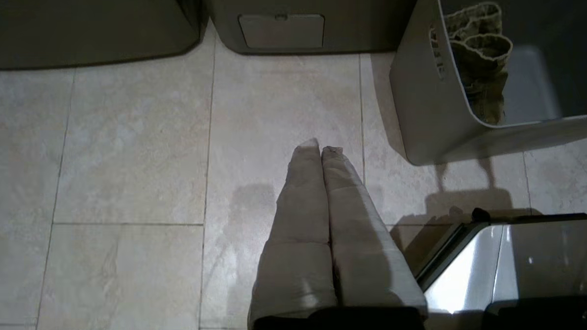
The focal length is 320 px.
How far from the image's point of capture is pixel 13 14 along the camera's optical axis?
0.57 metres

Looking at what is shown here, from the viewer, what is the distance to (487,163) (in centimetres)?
68.4

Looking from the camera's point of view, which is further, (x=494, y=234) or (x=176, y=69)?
(x=176, y=69)

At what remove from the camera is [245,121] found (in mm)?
718

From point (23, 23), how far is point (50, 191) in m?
0.35

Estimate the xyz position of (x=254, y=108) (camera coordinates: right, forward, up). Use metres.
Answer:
(-0.091, 0.724, 0.129)

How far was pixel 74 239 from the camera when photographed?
68.6 cm

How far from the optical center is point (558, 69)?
68.5cm

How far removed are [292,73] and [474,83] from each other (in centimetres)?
38.2

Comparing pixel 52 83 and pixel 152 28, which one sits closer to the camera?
pixel 152 28

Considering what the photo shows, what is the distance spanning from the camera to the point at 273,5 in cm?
56.9

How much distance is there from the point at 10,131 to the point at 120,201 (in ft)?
1.13

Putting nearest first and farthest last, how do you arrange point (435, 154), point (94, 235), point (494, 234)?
1. point (494, 234)
2. point (435, 154)
3. point (94, 235)

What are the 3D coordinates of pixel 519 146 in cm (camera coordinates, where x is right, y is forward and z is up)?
(41.9, 59.1, 3.5)

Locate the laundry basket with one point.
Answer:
(428, 112)

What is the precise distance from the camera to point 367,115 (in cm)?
70.6

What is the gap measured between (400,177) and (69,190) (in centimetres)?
74.1

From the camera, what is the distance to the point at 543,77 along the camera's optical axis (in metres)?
0.73
